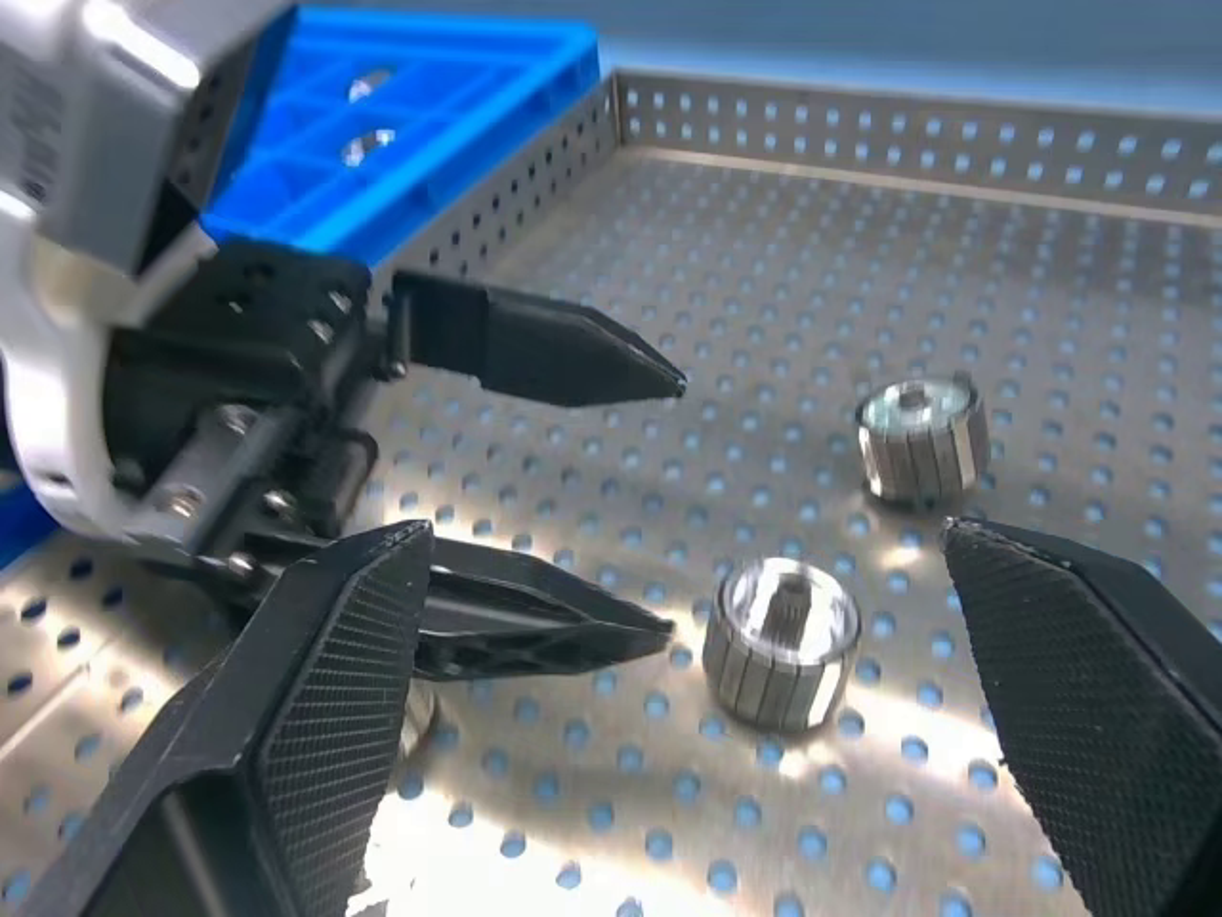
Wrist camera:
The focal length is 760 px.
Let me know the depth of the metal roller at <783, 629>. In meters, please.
0.185m.
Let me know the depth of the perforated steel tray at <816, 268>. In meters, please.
0.354m.
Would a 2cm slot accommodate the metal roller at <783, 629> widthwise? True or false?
False.
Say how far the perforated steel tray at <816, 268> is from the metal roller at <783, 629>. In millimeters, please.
221mm.
